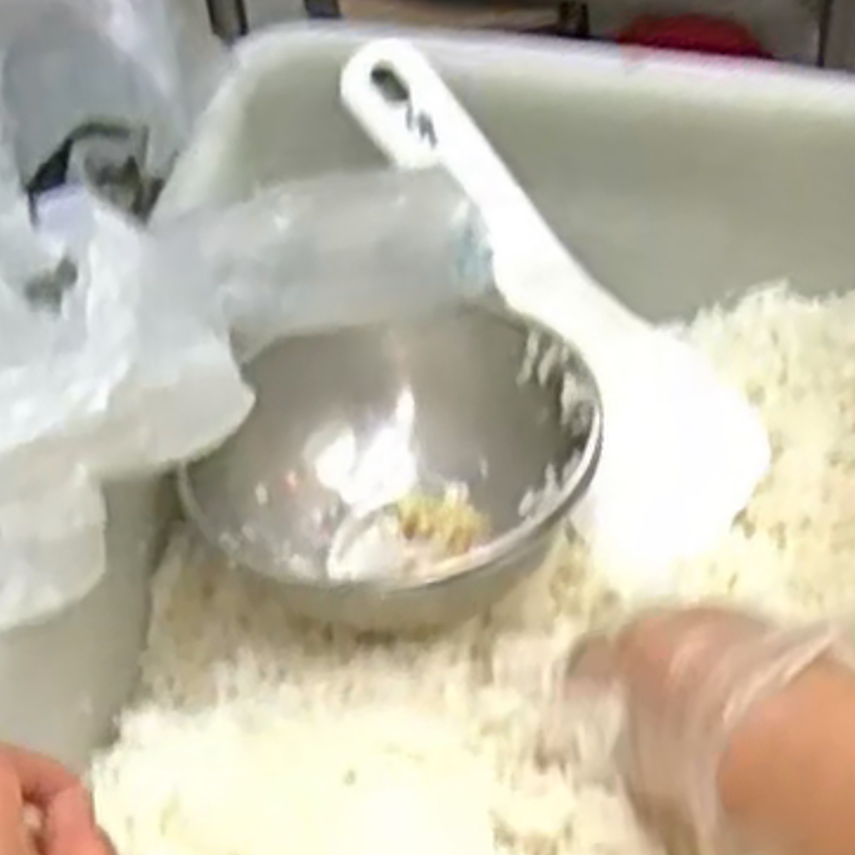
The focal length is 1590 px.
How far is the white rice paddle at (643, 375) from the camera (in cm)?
70.6
